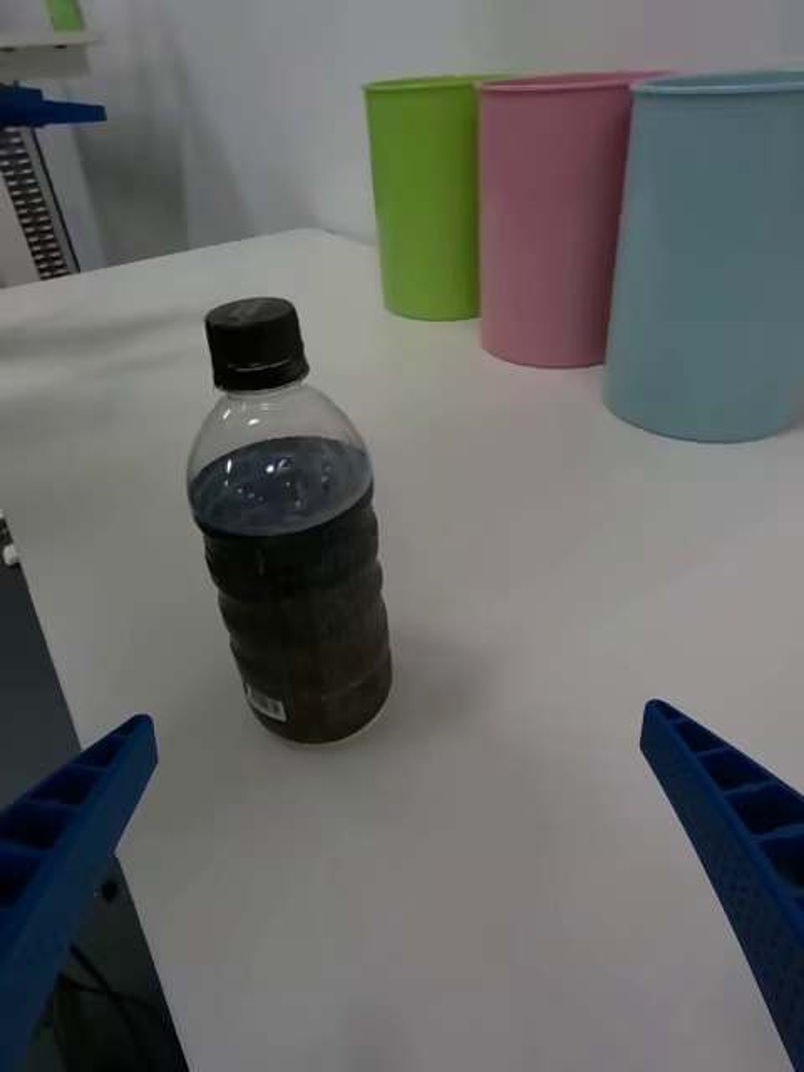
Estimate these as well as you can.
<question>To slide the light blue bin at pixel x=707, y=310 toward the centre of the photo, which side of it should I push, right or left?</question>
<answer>right</answer>
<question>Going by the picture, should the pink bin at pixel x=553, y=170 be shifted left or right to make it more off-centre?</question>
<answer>right</answer>
